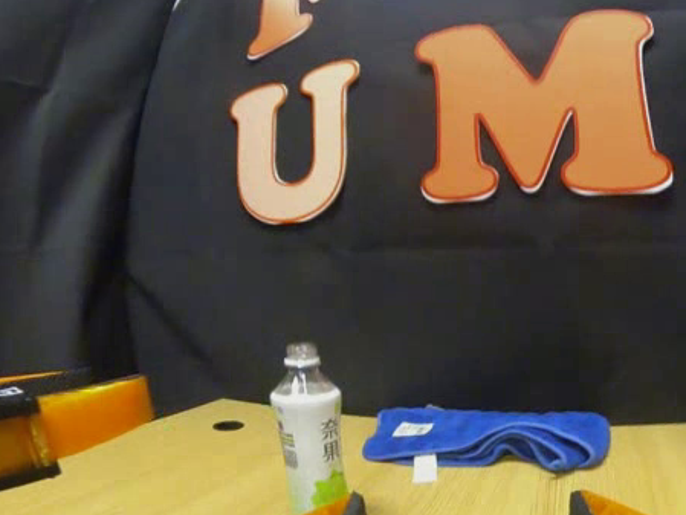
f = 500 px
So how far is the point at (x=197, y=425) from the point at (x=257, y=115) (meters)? 0.66
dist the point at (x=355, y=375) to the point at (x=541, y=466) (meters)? 0.36
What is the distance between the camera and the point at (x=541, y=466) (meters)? 0.48
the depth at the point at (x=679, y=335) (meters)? 0.50
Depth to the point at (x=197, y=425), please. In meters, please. 0.79
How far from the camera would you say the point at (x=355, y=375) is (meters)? 0.77
